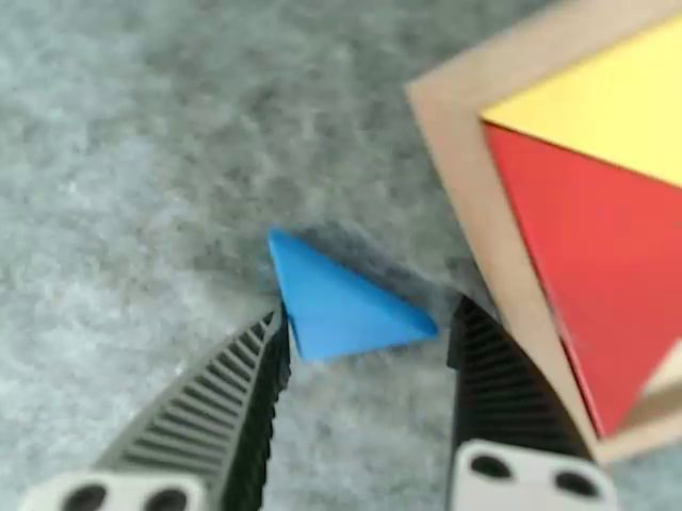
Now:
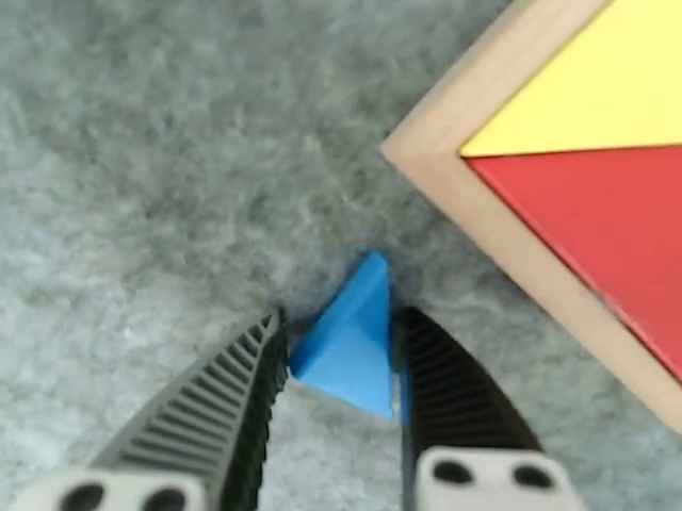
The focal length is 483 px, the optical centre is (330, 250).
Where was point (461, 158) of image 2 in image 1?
[479, 119]
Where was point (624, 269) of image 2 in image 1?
[584, 288]
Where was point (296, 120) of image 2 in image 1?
[335, 25]
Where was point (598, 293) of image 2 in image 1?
[552, 304]
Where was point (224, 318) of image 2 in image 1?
[185, 206]
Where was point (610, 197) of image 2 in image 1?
[596, 210]
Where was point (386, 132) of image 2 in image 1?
[416, 72]
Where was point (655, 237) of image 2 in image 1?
[622, 266]
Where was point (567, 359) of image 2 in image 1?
hidden
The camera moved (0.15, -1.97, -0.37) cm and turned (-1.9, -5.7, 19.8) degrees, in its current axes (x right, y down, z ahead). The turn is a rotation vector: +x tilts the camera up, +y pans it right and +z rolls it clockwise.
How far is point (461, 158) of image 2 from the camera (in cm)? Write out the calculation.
Match in image 1: (479, 119)
Lens distortion: small
With the camera's turn undone = (479, 119) rotated by (1.9, 5.7, -19.8) degrees = (475, 44)
Parallax in y = 44 - 158 = -114 px
Pixels from centre = 44 - 250 = -206 px
Depth = (focal length × move down - pixels from centre × move ahead) / parallax = (483 × (-1.97) - (-206) × (-0.37)) / (-114) = (-951.51 - 76.22) / (-114) = -1027.73 / (-114) = 9.0 cm
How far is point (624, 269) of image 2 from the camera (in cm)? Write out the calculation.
Match in image 1: (584, 288)
Lens distortion: small
With the camera's turn undone = (584, 288) rotated by (1.9, 5.7, -19.8) degrees = (643, 172)
Parallax in y = 172 - 269 = -97 px
Pixels from centre = 172 - 250 = -78 px
Depth = (focal length × move down - pixels from centre × move ahead) / parallax = (483 × (-1.97) - (-78) × (-0.37)) / (-97) = (-951.51 - 28.86) / (-97) = -980.37 / (-97) = 10.1 cm
